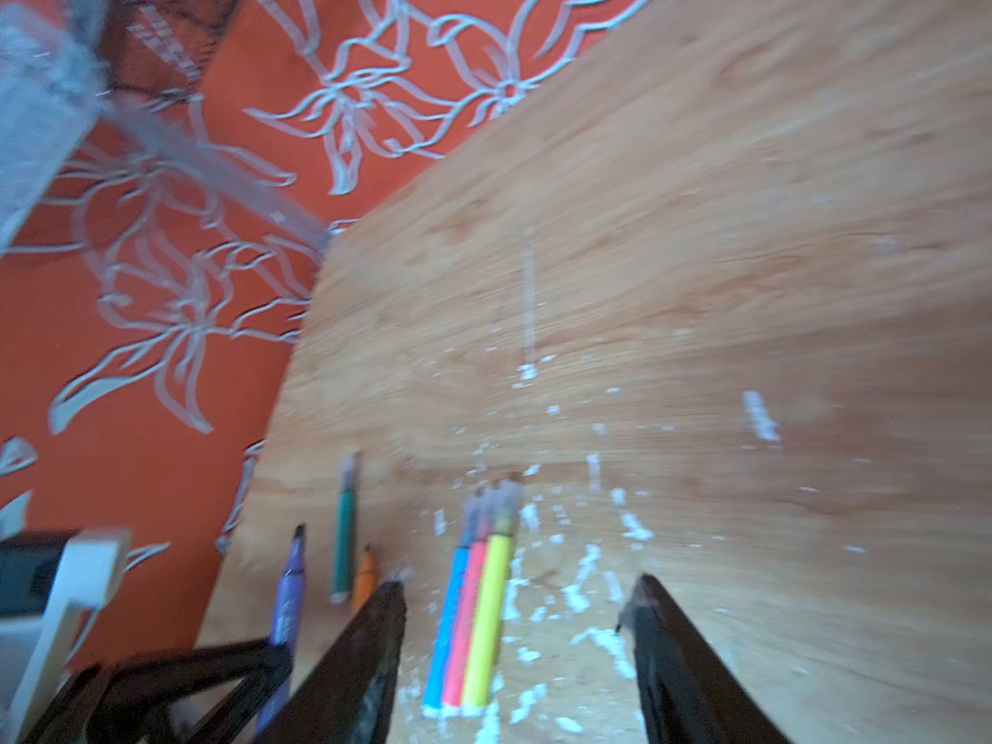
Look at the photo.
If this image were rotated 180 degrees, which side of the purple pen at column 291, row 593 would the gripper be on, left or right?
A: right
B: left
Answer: B
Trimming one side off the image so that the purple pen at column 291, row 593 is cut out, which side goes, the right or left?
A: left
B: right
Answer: A
